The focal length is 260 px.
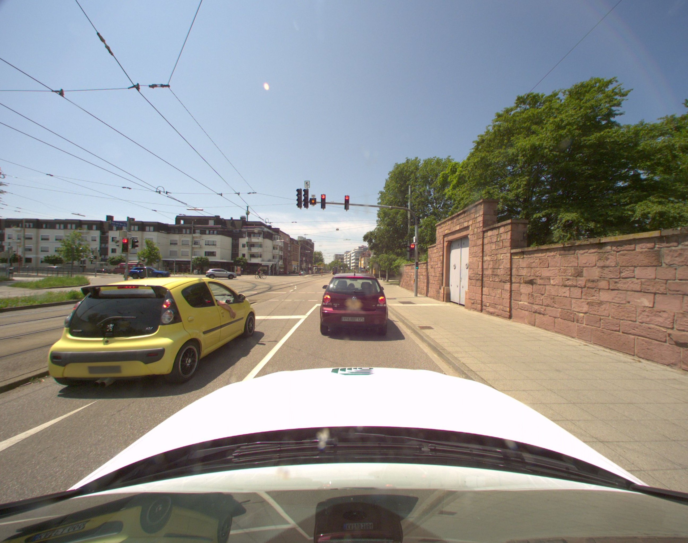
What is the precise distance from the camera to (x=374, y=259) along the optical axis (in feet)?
171

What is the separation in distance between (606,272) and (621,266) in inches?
10.7

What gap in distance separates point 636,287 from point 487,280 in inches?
174

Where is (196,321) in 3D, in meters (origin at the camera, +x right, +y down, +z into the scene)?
(-2.30, 0.77, 3.89)

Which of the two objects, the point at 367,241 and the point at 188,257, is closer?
the point at 367,241

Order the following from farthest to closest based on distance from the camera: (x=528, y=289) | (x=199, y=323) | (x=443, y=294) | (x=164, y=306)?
(x=443, y=294), (x=528, y=289), (x=199, y=323), (x=164, y=306)

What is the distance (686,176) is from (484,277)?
13.9 m

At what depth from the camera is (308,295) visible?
50.7 ft

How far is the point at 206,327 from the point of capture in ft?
13.5

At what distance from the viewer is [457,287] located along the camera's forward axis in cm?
1149

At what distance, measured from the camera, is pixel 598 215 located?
38.5 ft

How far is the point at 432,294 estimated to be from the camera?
46.5 feet

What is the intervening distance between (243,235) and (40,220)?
152ft

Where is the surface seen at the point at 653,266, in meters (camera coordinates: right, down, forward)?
(4.61, -0.06, 3.90)

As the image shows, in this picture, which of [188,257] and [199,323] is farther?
[188,257]

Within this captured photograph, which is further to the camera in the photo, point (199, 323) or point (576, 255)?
point (576, 255)

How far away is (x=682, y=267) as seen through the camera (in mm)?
3580

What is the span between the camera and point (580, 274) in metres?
5.14

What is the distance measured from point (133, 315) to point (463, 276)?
1075 cm

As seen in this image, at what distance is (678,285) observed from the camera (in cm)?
361

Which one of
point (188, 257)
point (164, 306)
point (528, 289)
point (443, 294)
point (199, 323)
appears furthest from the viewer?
point (188, 257)

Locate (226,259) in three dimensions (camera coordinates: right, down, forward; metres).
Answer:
(-32.93, -2.83, 69.29)

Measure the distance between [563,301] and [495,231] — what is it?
322 centimetres
